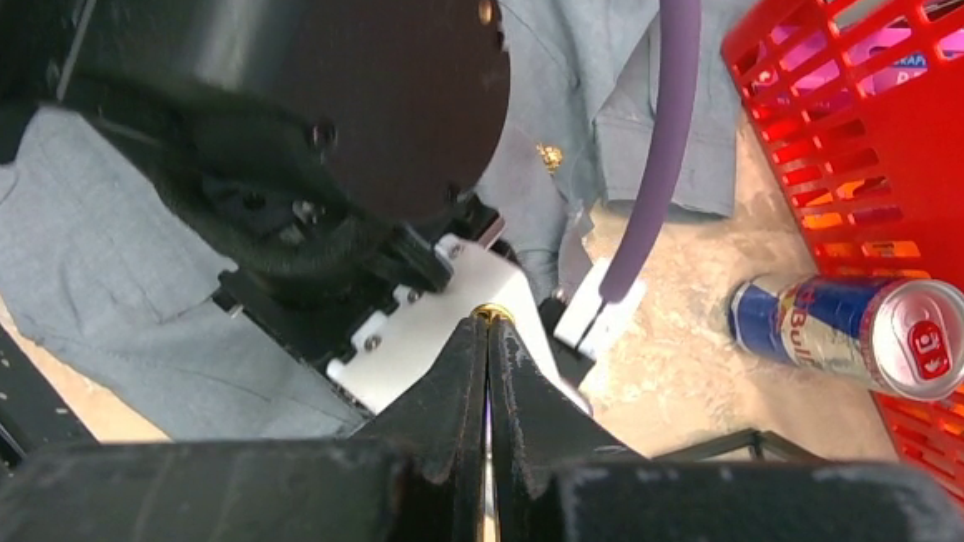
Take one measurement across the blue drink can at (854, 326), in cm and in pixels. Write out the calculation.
Real size ≈ 4.4 cm
Opposite edges: (853, 376), (856, 280)
Size in pixels = √((856 - 853)² + (376 - 280)²) = 96 px
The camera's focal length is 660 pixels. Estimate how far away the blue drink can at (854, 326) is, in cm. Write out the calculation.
Distance = focal length × real size / size in pixels = 660 × 4.4 / 96 = 30.3 cm
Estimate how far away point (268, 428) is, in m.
0.31
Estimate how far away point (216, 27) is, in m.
0.10
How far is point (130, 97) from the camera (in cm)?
12.6
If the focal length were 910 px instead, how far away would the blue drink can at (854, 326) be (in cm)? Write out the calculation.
Distance = focal length × real size / size in pixels = 910 × 4.4 / 96 = 41.7 cm
